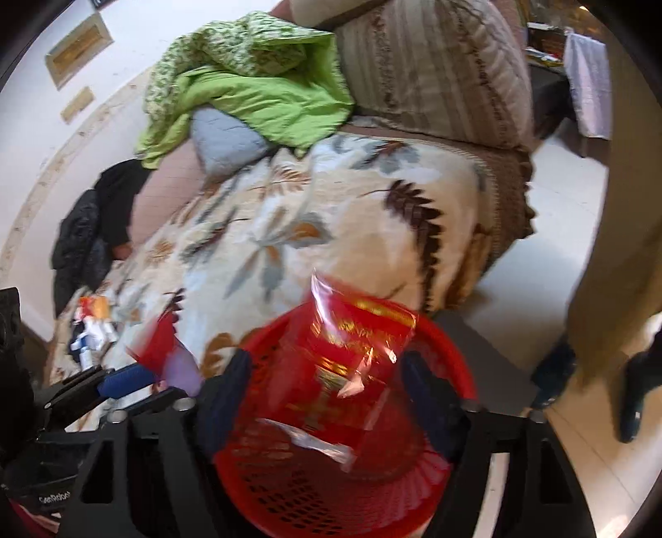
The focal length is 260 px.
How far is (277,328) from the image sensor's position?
8.86 inches

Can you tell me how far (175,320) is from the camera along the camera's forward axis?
310mm

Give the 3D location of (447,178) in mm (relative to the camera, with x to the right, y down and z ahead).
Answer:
(162, -144, 294)

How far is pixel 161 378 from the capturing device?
14.1cm

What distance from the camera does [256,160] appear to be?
0.63 meters

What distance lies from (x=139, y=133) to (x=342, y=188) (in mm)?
1018

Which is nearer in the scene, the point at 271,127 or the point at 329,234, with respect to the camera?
the point at 329,234

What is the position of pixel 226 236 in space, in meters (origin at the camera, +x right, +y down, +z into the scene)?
(-0.172, -0.085, 0.405)

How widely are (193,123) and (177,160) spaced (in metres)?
0.14

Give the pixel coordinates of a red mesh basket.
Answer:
[331,497]

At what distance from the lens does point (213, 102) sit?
0.57 meters

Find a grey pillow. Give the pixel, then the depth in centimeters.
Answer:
[224,141], 58.4 centimeters

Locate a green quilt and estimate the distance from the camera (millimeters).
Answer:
[257, 95], 537 millimeters

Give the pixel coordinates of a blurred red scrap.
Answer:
(161, 344)

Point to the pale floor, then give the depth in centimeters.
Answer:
[538,290], 53.2 centimeters

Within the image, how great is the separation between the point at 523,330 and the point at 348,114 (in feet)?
2.36

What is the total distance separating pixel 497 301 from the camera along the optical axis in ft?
1.89

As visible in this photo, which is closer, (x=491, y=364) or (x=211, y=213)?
(x=491, y=364)

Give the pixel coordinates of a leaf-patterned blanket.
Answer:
(331, 232)

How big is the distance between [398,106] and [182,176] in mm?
688

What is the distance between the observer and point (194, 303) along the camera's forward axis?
31.5 centimetres

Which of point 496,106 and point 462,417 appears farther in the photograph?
point 496,106

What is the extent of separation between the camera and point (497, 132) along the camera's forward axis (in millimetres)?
272
